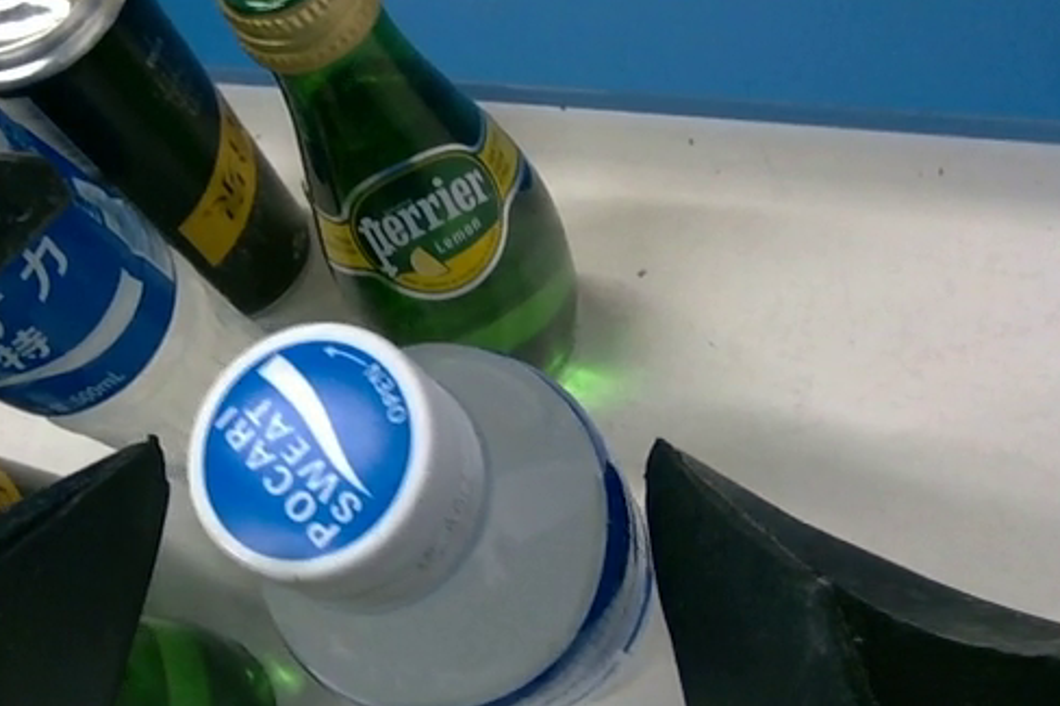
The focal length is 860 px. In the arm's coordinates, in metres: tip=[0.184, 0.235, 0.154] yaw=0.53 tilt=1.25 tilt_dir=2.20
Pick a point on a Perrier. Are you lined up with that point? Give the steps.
Perrier: pixel (442, 231)
Spot straight below the gripper: (402, 468)
Offset right in the picture ~ -0.003 m
Offset up in the picture ~ 0.064 m
Picture right, in the arm's axes = (cos(yaw), sin(yaw)) = (cos(0.53), sin(0.53)) = (0.863, 0.506)
Picture up, in the arm's axes = (-sin(yaw), cos(yaw)) = (-0.506, 0.863)
Move = offset right * picture right + offset up * picture up = -0.003 * (0.863, 0.506) + 0.064 * (-0.506, 0.863) = (-0.035, 0.054) m
Target = tip + move = (0.184, 0.235) + (-0.035, 0.054) = (0.149, 0.289) m
Distance to move = sqrt((-0.035)**2 + 0.054**2) = 0.064 m
Lined up (within 0.02 m)? 0.064 >= 0.02, so no
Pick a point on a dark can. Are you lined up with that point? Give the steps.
Dark can: pixel (51, 20)
Spot straight below the gripper: (402, 468)
Offset right in the picture ~ -0.099 m
Offset up in the picture ~ 0.126 m
Picture right, in the arm's axes = (cos(yaw), sin(yaw)) = (cos(0.53), sin(0.53)) = (0.863, 0.506)
Picture up, in the arm's axes = (-sin(yaw), cos(yaw)) = (-0.506, 0.863)
Move = offset right * picture right + offset up * picture up = -0.099 * (0.863, 0.506) + 0.126 * (-0.506, 0.863) = (-0.149, 0.059) m
Target = tip + move = (0.184, 0.235) + (-0.149, 0.059) = (0.035, 0.294) m
Distance to move = sqrt((-0.149)**2 + 0.059**2) = 0.160 m
Lined up (within 0.02 m)? 0.160 >= 0.02, so no
